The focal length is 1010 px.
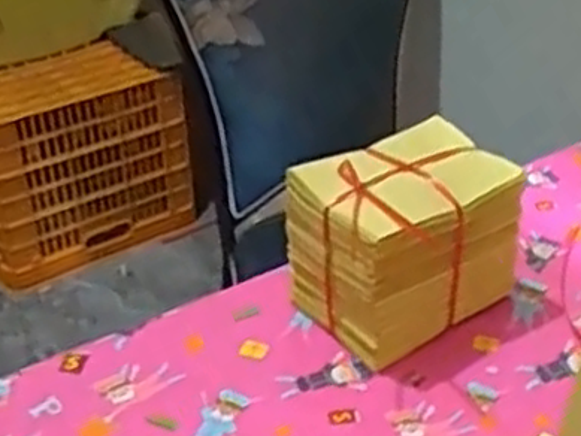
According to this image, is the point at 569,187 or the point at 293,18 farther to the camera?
the point at 293,18

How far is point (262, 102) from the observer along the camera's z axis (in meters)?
1.461

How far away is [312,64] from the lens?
145.3cm

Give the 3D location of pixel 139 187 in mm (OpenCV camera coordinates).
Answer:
(-303, -62, 2095)

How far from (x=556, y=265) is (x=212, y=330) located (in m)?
0.316

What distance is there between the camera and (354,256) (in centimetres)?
73.1

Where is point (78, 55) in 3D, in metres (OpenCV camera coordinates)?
(-0.422, -0.325, 2.088)

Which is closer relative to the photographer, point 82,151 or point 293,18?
point 293,18

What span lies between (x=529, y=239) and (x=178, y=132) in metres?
1.233

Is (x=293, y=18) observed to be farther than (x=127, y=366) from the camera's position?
Yes

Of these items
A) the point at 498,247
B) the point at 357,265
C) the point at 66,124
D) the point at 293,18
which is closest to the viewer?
the point at 357,265

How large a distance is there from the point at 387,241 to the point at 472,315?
0.462ft

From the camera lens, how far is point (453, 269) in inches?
30.57

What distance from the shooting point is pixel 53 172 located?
1.999 meters

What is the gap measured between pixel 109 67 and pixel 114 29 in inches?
3.14

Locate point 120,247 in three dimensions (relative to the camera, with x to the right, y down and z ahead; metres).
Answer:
(-0.353, 0.061, 2.160)

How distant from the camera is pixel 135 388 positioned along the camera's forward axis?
0.777m

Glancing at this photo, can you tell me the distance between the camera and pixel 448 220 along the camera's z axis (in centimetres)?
75.4

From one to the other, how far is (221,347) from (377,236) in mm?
178

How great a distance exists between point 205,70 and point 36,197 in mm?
745

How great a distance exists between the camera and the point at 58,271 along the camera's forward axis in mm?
2114

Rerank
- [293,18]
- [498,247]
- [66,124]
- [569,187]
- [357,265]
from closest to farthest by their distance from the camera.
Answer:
[357,265], [498,247], [569,187], [293,18], [66,124]

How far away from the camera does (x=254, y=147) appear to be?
1.506 meters
